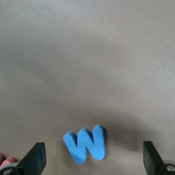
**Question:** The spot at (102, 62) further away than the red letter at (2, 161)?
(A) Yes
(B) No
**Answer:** B

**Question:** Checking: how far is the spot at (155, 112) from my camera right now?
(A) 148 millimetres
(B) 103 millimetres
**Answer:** A

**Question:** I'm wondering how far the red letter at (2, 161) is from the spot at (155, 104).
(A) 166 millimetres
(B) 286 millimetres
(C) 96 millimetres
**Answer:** A

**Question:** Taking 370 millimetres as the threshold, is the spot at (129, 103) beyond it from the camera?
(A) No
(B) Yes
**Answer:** A

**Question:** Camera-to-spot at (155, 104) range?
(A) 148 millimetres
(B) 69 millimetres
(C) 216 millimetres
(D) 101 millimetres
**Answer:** A

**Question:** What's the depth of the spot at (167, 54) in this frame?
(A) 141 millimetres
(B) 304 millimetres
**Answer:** A

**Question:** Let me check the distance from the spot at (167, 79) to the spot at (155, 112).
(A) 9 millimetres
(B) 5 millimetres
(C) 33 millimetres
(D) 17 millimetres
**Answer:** C

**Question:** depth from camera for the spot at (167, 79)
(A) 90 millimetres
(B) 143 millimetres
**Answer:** B

